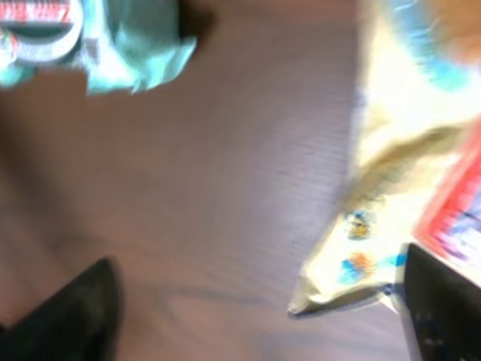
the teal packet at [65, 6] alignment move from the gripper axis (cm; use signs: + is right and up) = [-10.1, 4.7]
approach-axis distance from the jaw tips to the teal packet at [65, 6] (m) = 0.154
